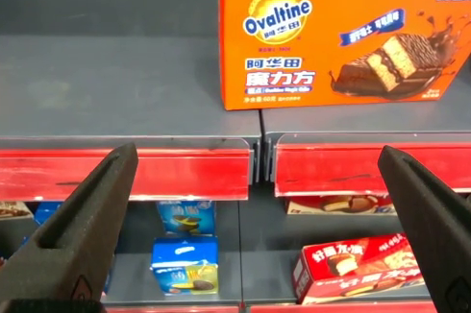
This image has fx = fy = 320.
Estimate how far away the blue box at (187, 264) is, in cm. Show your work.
Physical span: about 9.3 cm
Endpoints: (151, 266), (216, 264)
Span in pixels = sqrt((216 - 151)^2 + (266 - 264)^2) = 65 px
Distance = focal length * physical span / span in pixels = 320 * 9.3 / 65 = 45.8 cm
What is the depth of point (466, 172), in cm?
23.3
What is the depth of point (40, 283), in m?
0.066
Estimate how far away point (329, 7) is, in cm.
18.7
